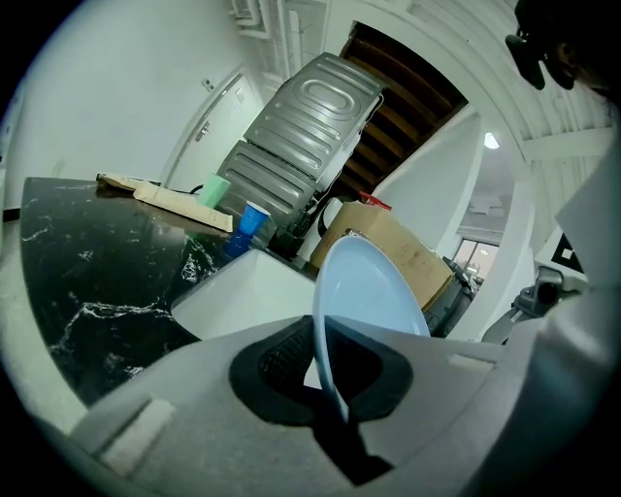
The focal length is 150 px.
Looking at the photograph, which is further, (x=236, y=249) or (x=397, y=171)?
(x=397, y=171)

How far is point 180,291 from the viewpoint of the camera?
107mm

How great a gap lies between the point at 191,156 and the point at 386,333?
2.562 metres

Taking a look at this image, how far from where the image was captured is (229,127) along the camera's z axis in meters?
1.480

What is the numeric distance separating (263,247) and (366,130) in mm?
1831

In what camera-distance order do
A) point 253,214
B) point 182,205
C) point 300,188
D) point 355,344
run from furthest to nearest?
point 300,188 > point 253,214 > point 182,205 > point 355,344

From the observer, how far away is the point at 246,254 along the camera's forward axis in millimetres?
294

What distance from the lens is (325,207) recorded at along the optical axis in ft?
5.050

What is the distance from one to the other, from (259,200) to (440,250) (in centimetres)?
109.9

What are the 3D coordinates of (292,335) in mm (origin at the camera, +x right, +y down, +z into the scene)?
(-12, 53, 77)

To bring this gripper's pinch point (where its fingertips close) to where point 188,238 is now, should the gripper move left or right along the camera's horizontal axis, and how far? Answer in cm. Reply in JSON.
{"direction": "left", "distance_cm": 19.9}

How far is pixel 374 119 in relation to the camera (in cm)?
131.0

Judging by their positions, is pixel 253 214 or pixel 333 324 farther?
pixel 253 214

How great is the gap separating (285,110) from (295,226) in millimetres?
687

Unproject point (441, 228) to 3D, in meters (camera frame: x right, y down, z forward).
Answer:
(0.835, -0.106, 0.780)

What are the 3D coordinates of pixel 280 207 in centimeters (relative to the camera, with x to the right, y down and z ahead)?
(-16.1, -18.6, 70.4)

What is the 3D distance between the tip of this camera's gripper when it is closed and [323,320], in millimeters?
13

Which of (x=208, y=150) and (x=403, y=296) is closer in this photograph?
(x=403, y=296)

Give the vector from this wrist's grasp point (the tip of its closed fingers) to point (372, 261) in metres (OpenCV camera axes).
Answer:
(0.072, -0.030, 0.081)

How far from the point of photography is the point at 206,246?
0.664ft

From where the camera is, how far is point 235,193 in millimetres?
674

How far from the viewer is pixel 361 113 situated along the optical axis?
0.623 m

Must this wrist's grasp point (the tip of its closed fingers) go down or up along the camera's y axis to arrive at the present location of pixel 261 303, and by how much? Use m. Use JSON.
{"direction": "down", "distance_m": 0.106}

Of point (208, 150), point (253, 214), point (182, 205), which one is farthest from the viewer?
point (208, 150)

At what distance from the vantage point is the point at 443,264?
52.6 cm

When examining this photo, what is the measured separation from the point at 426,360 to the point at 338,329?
5.4 cm

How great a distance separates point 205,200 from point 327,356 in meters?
0.430
